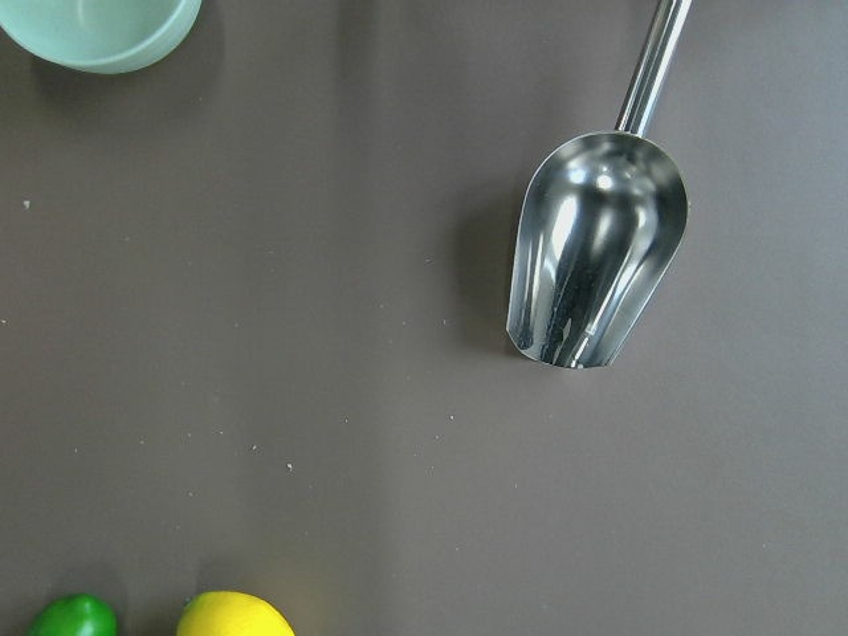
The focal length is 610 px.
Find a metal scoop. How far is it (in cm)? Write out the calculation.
Pixel: (604, 208)
Opposite edges: (541, 166), (686, 195)
Size in pixels = √((686 − 541)² + (195 − 166)²) = 148 px
True size ≈ 8.6 cm
Distance = focal length × true size ÷ size in pixels = 610 × 8.6 ÷ 148 = 35.4 cm
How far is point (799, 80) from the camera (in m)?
0.401
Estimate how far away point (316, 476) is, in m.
0.409
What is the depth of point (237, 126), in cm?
41.6
